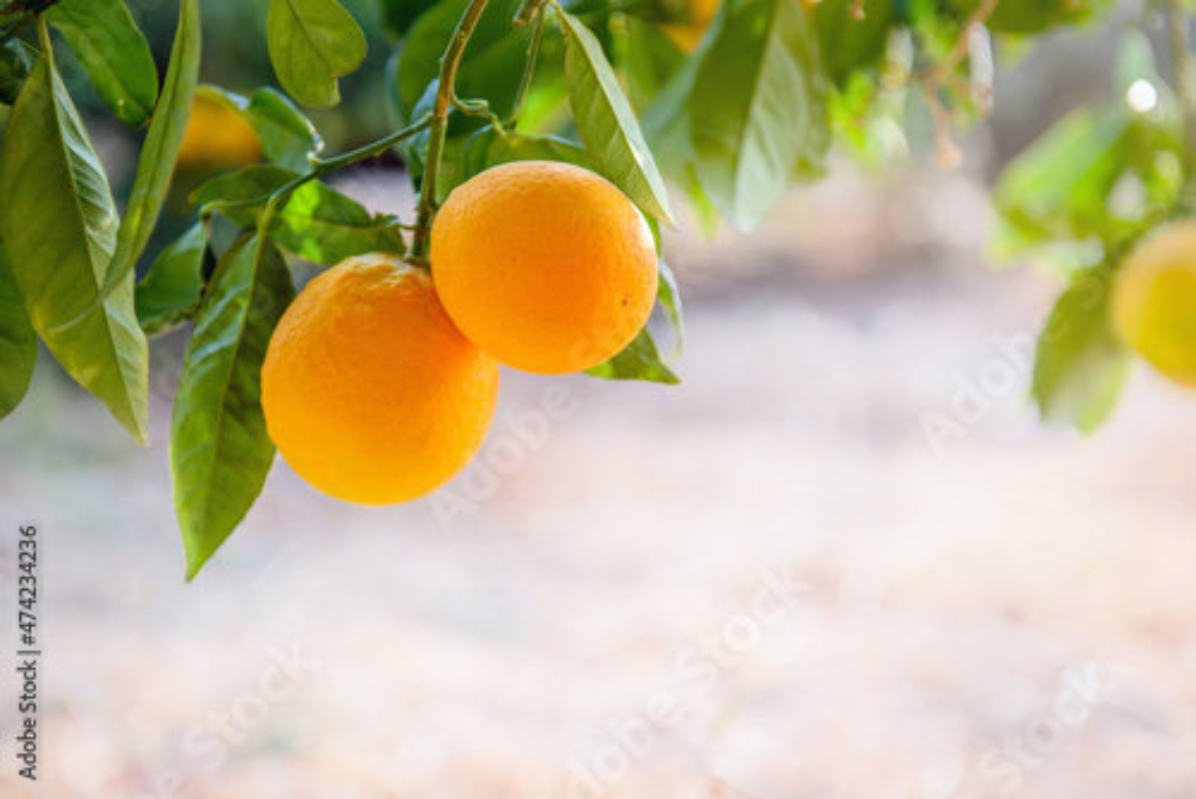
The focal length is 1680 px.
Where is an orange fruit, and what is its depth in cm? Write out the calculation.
Position in the image: (374, 383)
Edges: (333, 269), (415, 496)
Size in pixels = sqrt((415 - 333)^2 + (496 - 269)^2) = 241 px
Physical size ≈ 7.2 cm
Depth = focal length * physical size / size in pixels = 1680 * 7.2 / 241 = 50.2 cm
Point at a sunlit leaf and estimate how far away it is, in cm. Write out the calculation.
Position in the image: (226, 400)
Edges: (192, 577), (254, 238)
Size in pixels = sqrt((254 - 192)^2 + (577 - 238)^2) = 345 px
Physical size ≈ 10.7 cm
Depth = focal length * physical size / size in pixels = 1680 * 10.7 / 345 = 52.1 cm
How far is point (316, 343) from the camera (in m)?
0.500
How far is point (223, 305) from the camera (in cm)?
52.3
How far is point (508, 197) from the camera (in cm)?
47.5
